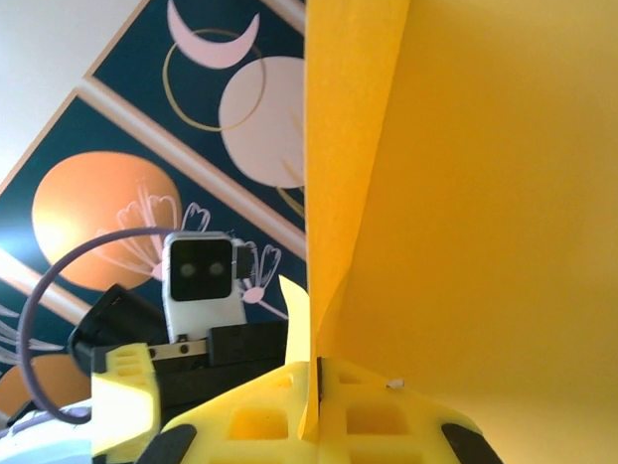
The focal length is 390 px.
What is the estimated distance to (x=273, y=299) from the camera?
78.1cm

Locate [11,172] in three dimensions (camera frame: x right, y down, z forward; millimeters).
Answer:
(-529, -106, 692)

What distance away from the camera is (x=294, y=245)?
30.81 inches

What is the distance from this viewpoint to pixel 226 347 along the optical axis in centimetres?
25.1

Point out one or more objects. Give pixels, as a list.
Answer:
- paper (488,194)

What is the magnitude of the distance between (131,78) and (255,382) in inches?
30.38

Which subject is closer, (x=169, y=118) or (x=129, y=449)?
(x=129, y=449)

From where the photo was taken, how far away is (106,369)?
0.182 metres

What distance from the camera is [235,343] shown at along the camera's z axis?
0.254 meters

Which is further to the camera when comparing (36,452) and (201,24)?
(201,24)

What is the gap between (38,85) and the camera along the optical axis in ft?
2.282

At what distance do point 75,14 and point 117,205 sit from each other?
0.346 m

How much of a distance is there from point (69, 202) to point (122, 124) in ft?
0.558

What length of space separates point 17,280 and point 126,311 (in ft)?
1.833

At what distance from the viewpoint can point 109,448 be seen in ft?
0.545

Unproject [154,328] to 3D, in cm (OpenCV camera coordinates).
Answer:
(-12.1, 7.6, 30.5)

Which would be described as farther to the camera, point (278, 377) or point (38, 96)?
point (38, 96)

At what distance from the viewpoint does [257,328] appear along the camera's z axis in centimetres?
26.3
